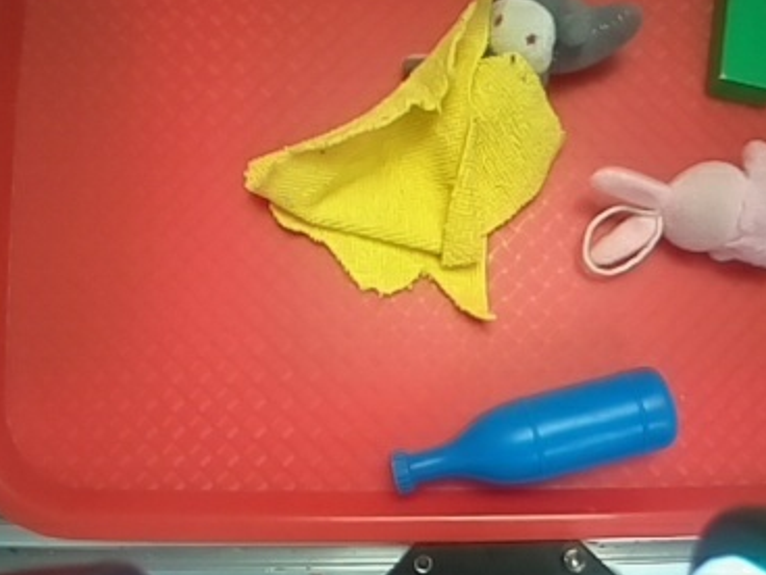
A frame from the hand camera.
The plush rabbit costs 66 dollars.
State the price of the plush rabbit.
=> The plush rabbit costs 66 dollars.
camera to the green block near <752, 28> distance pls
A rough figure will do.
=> Approximately 28 cm.
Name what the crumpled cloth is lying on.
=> The tray
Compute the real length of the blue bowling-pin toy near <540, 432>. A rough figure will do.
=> Roughly 11 cm at its longest.
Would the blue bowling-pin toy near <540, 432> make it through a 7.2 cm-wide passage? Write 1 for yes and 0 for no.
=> 1
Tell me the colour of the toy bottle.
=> The toy bottle is blue.
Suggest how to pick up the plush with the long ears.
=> Grip its soft body gently.
